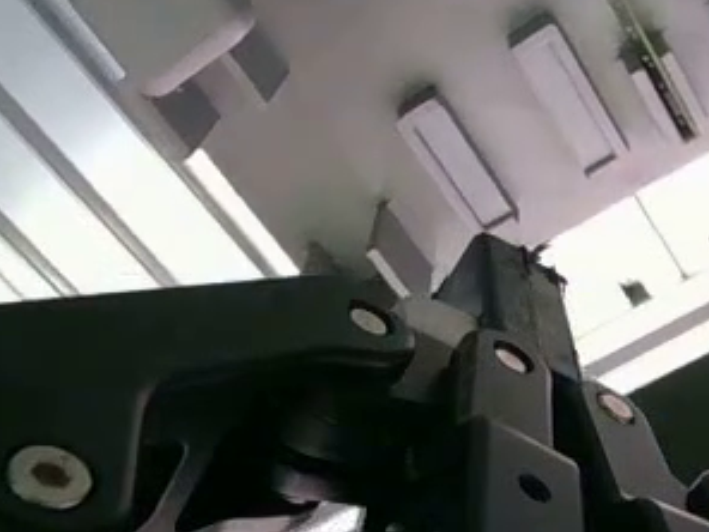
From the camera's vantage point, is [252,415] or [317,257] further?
[317,257]

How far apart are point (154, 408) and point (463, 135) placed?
26.9cm

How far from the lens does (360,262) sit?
382mm

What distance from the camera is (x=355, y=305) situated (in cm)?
11.6

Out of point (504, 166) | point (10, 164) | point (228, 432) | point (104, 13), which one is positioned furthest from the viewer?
point (10, 164)

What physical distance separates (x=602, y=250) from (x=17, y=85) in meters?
0.233

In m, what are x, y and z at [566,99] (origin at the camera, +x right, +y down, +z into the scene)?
(0.075, -0.058, 0.332)

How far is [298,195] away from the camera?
372mm

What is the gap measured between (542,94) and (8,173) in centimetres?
21.1

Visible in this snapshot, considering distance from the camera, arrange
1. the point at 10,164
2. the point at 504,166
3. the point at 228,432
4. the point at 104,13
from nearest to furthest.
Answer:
the point at 228,432 < the point at 104,13 < the point at 504,166 < the point at 10,164

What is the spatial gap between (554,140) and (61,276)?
0.696 feet

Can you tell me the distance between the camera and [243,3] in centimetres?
21.1

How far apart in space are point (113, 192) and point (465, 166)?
14.2cm

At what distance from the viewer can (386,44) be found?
0.340m

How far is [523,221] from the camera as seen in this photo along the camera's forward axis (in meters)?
0.363

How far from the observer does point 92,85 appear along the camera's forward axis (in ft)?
1.212

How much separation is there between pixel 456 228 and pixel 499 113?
0.048 metres

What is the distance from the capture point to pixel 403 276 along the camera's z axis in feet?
1.135

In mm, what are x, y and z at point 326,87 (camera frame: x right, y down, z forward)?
(-9, -64, 350)

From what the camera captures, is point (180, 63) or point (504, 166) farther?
point (504, 166)

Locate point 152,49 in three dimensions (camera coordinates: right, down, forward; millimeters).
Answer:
(-42, -45, 209)

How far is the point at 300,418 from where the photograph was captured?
0.354ft

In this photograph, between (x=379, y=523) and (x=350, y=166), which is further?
(x=350, y=166)
